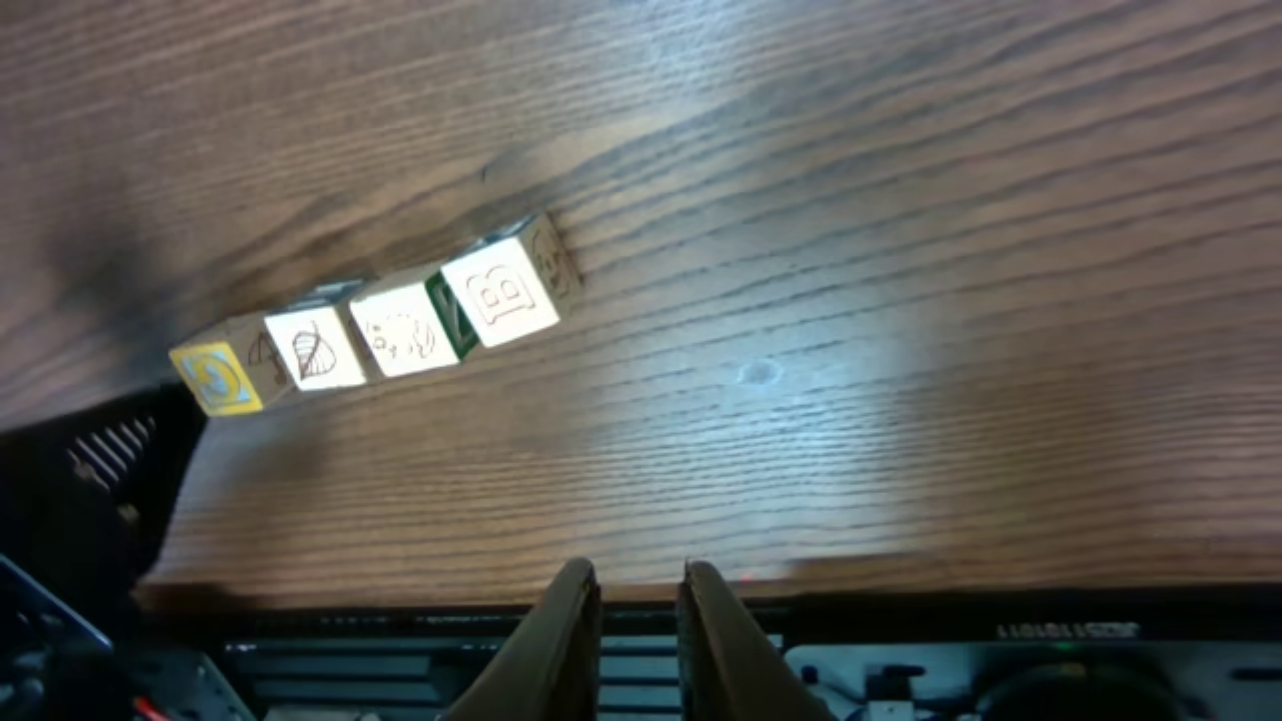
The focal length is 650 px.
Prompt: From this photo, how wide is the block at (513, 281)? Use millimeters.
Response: 38mm

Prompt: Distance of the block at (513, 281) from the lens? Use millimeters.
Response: 201mm

